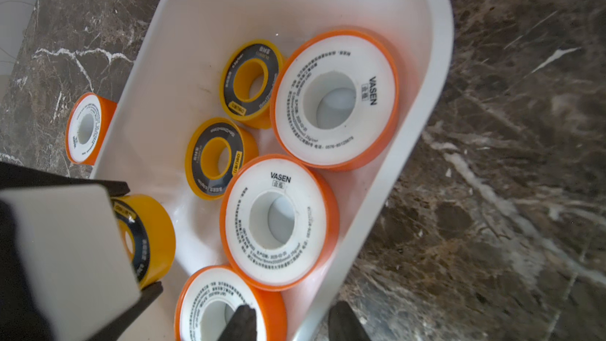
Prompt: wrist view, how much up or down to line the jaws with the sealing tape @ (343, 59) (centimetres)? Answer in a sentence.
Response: On the wrist cam picture, the sealing tape @ (343, 59) is away from where the fingers aim, vertically, by 7.9 centimetres up.

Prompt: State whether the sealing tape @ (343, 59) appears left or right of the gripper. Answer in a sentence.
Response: To reach the sealing tape @ (343, 59), the hand has to go right.

